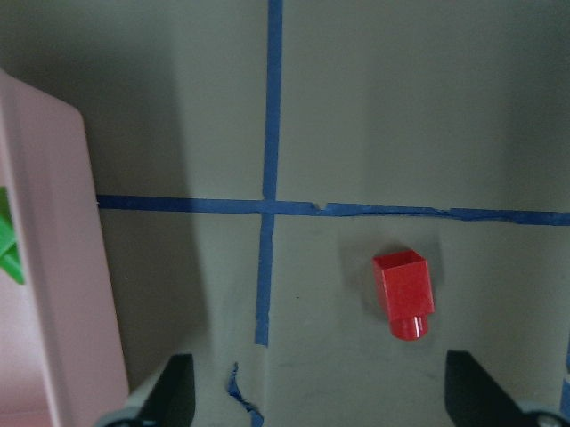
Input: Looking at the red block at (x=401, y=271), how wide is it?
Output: 0.036 metres.
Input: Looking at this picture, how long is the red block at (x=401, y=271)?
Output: 0.060 metres.
